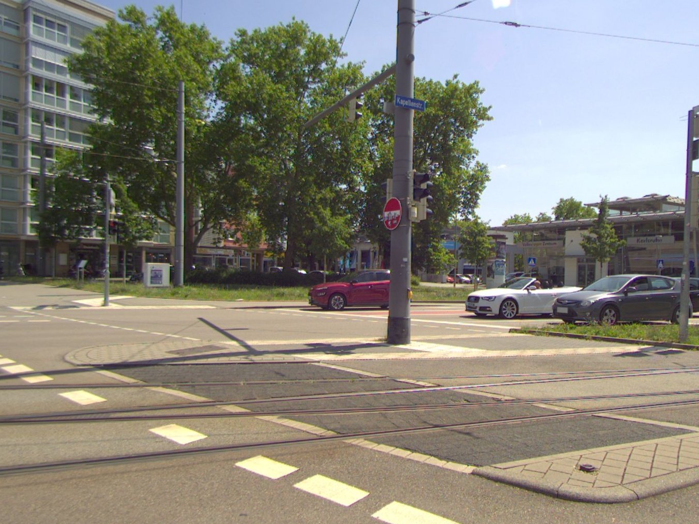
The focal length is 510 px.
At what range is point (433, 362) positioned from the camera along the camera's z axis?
305 inches

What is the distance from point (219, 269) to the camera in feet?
134

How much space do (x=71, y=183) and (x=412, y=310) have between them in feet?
105

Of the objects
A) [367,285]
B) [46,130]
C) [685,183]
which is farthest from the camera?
[46,130]

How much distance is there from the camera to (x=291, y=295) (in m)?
23.8

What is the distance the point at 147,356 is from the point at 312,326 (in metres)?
4.72

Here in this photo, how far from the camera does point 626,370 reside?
7420mm

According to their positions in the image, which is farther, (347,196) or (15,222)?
(15,222)

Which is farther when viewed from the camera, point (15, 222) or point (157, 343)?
point (15, 222)

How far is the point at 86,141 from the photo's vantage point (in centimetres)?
4070

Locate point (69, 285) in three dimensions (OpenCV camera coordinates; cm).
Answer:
(-1356, 110, 2586)

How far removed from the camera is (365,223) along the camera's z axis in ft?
130

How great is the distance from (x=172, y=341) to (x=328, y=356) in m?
2.76

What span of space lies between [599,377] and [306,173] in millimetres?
30657

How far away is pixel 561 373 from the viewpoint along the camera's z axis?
712 cm

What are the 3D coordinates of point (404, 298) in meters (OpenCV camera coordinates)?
(1.07, 0.68, 9.76)

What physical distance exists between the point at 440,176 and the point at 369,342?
32.3 m

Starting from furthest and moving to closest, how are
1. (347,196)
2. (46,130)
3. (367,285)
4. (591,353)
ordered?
(46,130), (347,196), (367,285), (591,353)

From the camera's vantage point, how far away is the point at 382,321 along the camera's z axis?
1362 centimetres

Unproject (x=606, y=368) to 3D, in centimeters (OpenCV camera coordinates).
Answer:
(390, 155, 746)

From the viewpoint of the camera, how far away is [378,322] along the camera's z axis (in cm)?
1324

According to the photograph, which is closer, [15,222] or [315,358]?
[315,358]

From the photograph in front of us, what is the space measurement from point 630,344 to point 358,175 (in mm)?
33169
